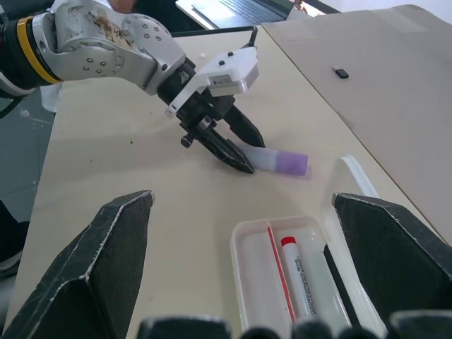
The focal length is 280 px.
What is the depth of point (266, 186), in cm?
31.1
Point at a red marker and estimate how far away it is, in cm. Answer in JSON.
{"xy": [298, 277], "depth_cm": 24.2}
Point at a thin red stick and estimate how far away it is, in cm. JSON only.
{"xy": [280, 270], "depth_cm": 24.6}
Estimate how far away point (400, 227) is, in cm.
7.0
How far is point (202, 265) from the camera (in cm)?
25.0
